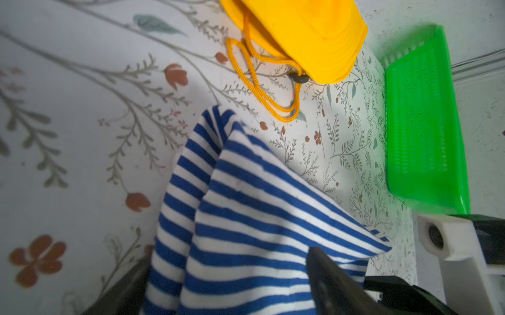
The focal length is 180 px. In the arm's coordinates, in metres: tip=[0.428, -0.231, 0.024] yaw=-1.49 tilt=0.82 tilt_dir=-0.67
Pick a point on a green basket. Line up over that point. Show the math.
Green basket: pixel (427, 164)
Where the gripper would land: (220, 242)
Error right in the image: about 0.382 m
Error up in the image: about 0.054 m
Image right, in the arm's axes = (cos(yaw), sin(yaw)) = (cos(-1.49), sin(-1.49)) = (0.081, -0.997)
Image up, in the arm's axes = (-sin(yaw), cos(yaw)) = (0.997, 0.081)
Move = error right * image right + error up * image up = 0.382 * (0.081, -0.997) + 0.054 * (0.997, 0.081) = (0.085, -0.376) m
Target = tip + move = (0.428, -0.231) + (0.085, -0.376) = (0.513, -0.607) m
Length of the move = sqrt(0.085^2 + (-0.376)^2) = 0.385 m
Already lined up (within 0.02 m)? 0.385 >= 0.02, so no
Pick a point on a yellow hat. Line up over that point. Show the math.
Yellow hat: pixel (313, 32)
Where the gripper would land: (220, 242)
Error right in the image: about 0.091 m
Error up in the image: about 0.169 m
Image right, in the arm's axes = (cos(yaw), sin(yaw)) = (cos(-1.49), sin(-1.49)) = (0.081, -0.997)
Image up, in the arm's axes = (-sin(yaw), cos(yaw)) = (0.997, 0.081)
Move = error right * image right + error up * image up = 0.091 * (0.081, -0.997) + 0.169 * (0.997, 0.081) = (0.176, -0.077) m
Target = tip + move = (0.428, -0.231) + (0.176, -0.077) = (0.604, -0.308) m
Length of the move = sqrt(0.176^2 + (-0.077)^2) = 0.192 m
Already lined up (within 0.02 m)? 0.192 >= 0.02, so no
